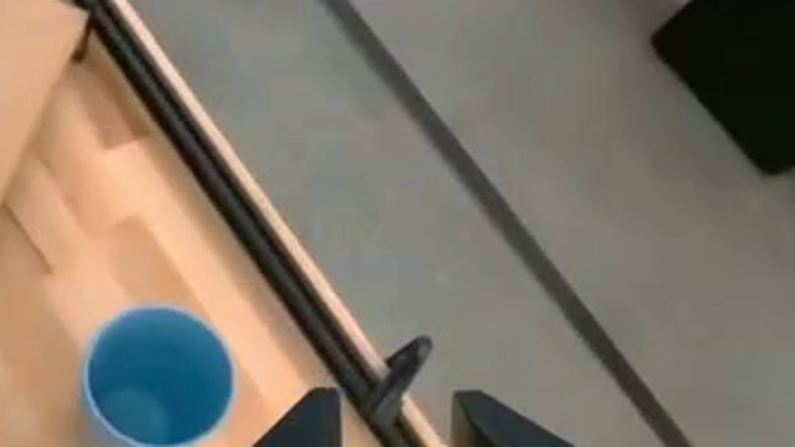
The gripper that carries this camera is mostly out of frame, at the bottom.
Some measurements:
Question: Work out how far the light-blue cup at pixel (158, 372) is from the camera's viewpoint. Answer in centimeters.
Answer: 47.2

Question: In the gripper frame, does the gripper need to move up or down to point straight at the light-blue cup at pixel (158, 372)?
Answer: down

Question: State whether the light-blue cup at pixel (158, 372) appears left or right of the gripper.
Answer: left

